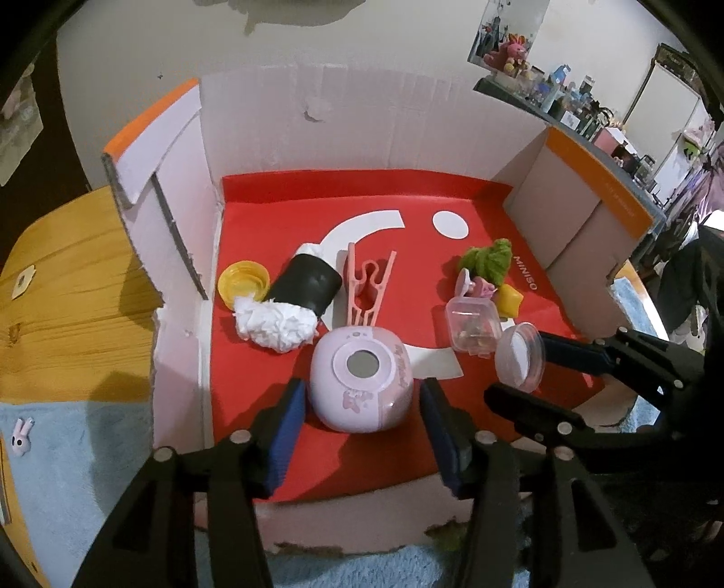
If this image were mirrored top-to-bottom, would the pink clothes peg then be to the left or right of the yellow cap located at x=243, y=280?
right
The green plush lands on which side, right or left, if the image is flipped side-to-side?
left
If the photo were rotated 180 degrees, which side of the yellow cap located at x=243, y=280 would the pink clothes peg be on, left or right?
left
